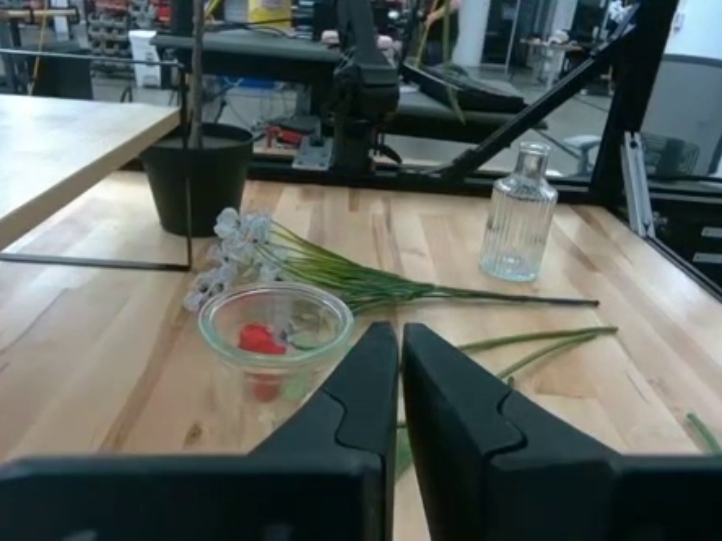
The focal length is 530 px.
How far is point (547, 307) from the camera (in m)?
0.47
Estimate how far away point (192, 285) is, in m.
0.45
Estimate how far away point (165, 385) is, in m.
0.33
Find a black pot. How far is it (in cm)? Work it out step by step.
Position in the image: (215, 164)
Endpoints: (148, 180), (244, 180)
Apparent size = 244 - 148 = 96 px
Actual size ≈ 9.4 cm
Depth = focal length × actual size / apparent size = 530 × 9.4 / 96 = 51.9 cm
